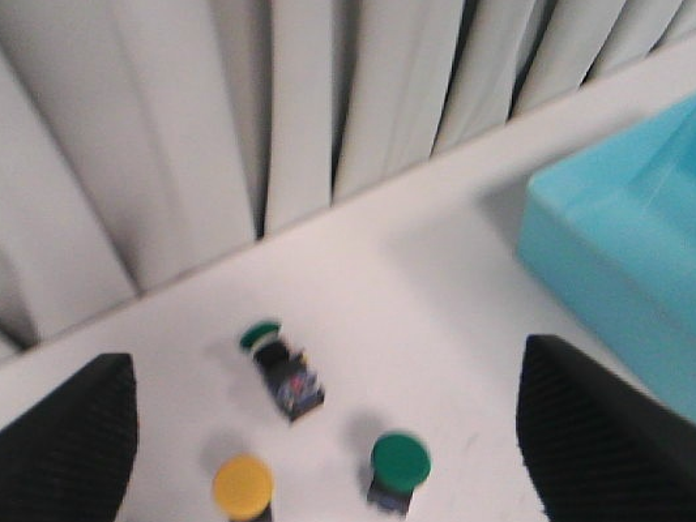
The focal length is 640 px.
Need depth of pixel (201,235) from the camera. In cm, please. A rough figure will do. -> Maybe 55 centimeters.
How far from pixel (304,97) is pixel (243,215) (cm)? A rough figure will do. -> Somewhere around 14 centimeters.
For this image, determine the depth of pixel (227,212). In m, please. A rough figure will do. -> The depth is 0.54 meters.
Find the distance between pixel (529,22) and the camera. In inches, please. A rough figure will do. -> About 24 inches from the camera.
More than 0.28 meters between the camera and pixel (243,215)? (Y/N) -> Y
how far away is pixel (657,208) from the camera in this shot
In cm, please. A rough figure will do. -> I'd estimate 63 centimeters.
